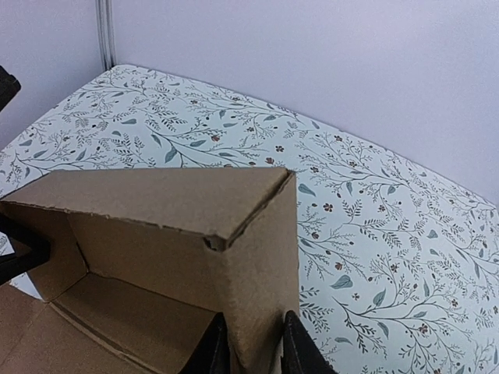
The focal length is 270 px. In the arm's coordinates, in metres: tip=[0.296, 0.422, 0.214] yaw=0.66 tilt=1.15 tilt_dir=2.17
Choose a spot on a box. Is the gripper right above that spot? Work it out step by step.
Box: at (160, 248)
Going straight down, the gripper lands at: (253, 322)
Offset right in the image: about -0.049 m
Offset up in the image: about 0.047 m
Image right, in the arm's axes = (cos(yaw), sin(yaw)) = (cos(0.66), sin(0.66)) = (0.790, 0.613)
Image up, in the arm's axes = (-sin(yaw), cos(yaw)) = (-0.613, 0.790)
Move = offset right * image right + offset up * image up = -0.049 * (0.790, 0.613) + 0.047 * (-0.613, 0.790) = (-0.068, 0.007) m
New position = tip + move = (0.296, 0.422) + (-0.068, 0.007) = (0.228, 0.429) m
Length of the move = sqrt((-0.068)^2 + 0.007^2) = 0.068 m
Lined up (within 0.02 m)? 0.068 >= 0.02, so no
